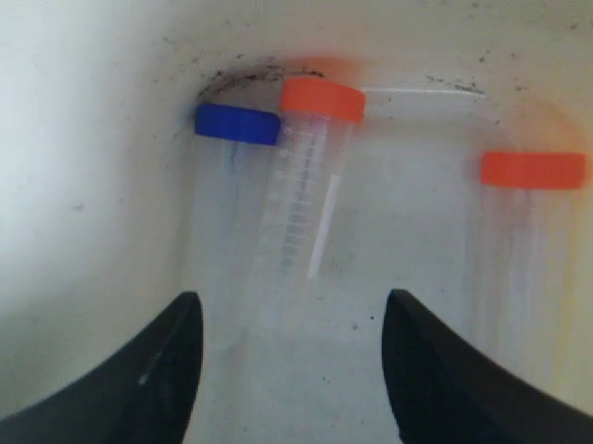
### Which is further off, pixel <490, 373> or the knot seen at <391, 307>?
I'd need a view that shows the knot, and this one doesn't.

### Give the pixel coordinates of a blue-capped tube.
<236, 123>

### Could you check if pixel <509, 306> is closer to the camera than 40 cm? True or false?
True

